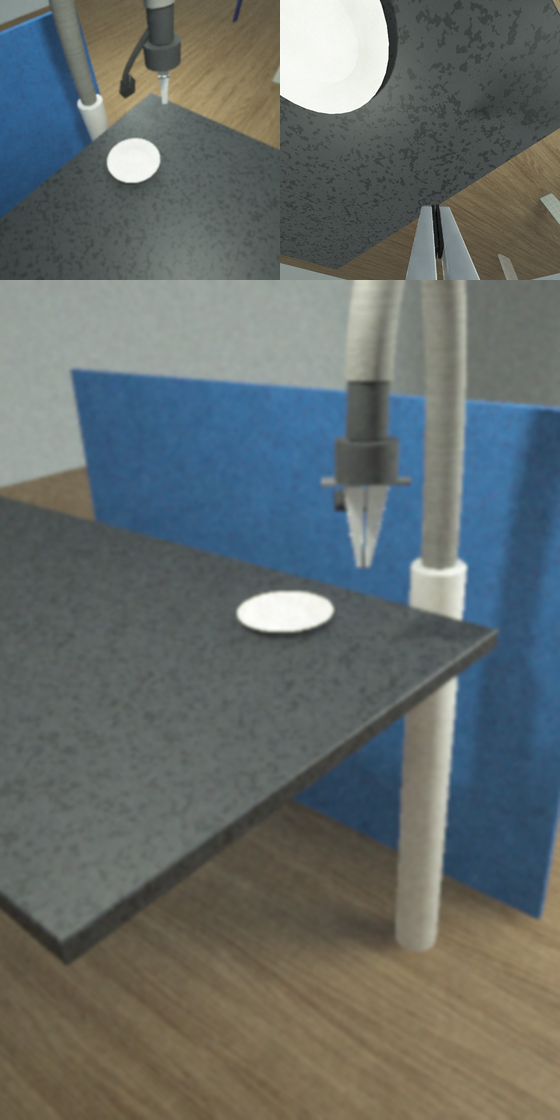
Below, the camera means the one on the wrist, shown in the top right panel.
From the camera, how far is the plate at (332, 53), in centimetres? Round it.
The plate at (332, 53) sits about 14 cm away.

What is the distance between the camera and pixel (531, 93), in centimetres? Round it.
Roughly 16 cm from the viewpoint.

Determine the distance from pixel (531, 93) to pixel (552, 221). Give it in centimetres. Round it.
About 255 cm apart.

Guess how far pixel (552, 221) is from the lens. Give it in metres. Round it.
Close to 1.85 m.

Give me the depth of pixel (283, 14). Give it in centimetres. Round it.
Estimated at 13 cm.

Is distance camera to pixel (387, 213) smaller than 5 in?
No

